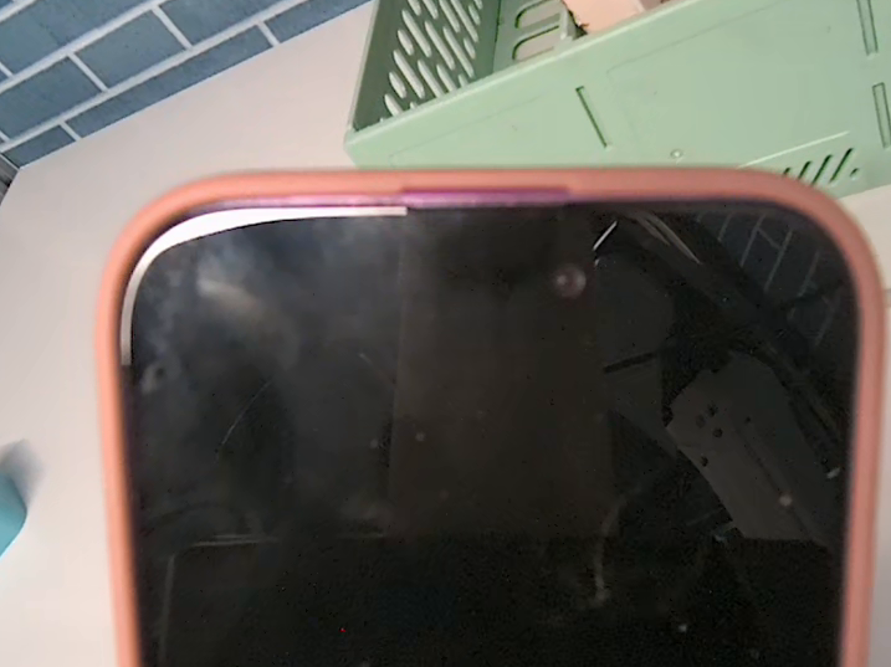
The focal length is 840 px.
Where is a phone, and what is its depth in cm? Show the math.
Position in the image: (495, 414)
Edge pixels: (117, 627), (865, 627)
Size in pixels = 865 - 117 = 748 px
Real size ≈ 7.1 cm
Depth = focal length × real size / size in pixels = 840 × 7.1 / 748 = 8.0 cm
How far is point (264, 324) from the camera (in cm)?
7.6
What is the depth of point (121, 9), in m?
0.597
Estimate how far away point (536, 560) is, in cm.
7.9
